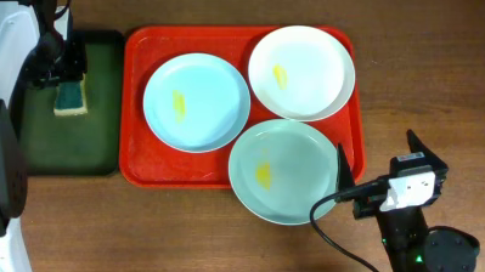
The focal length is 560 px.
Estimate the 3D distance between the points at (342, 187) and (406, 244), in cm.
10.1
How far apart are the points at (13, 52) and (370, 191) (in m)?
0.463
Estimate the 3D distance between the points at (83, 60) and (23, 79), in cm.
9.3
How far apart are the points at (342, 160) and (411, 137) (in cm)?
10.3
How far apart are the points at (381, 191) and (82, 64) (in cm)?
45.8
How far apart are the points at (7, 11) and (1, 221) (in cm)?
24.1
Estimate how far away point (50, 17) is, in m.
0.711
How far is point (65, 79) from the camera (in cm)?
84.6
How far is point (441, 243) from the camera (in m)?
0.604
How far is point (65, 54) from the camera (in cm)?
82.0
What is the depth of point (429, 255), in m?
0.598
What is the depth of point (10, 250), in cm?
58.5
